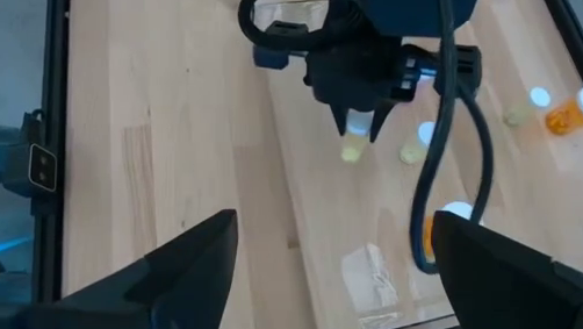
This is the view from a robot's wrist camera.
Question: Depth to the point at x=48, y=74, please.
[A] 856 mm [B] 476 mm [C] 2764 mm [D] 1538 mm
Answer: B

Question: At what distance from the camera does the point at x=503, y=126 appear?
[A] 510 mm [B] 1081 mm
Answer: A

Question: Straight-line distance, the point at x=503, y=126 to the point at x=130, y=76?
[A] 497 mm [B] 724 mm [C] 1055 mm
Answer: A

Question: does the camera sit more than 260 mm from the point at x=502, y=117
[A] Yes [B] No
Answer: A

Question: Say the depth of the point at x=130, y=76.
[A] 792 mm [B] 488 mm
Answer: B

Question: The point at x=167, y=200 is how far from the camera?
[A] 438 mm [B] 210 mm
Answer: A

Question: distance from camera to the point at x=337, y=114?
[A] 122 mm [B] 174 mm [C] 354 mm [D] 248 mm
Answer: C

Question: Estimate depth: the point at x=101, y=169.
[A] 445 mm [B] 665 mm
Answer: A

